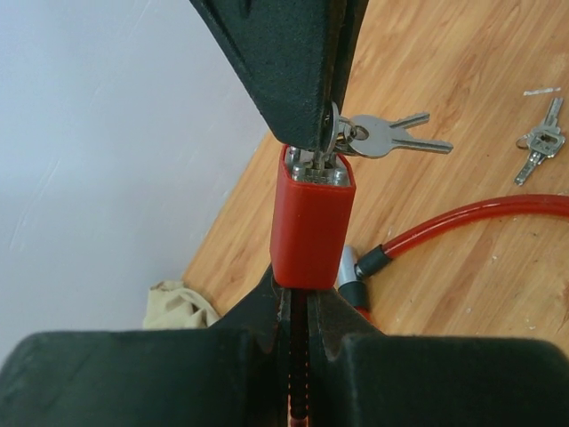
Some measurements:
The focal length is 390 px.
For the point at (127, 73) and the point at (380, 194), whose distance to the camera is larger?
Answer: point at (127, 73)
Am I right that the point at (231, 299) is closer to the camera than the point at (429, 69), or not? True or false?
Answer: false
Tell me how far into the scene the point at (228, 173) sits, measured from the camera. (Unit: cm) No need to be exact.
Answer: 63
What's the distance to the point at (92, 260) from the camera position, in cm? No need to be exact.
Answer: 59
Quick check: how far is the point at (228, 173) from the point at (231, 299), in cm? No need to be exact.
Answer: 22
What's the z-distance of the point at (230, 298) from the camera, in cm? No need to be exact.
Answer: 50
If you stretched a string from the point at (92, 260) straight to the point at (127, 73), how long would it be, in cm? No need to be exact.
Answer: 28
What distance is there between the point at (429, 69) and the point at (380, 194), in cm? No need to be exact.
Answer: 14
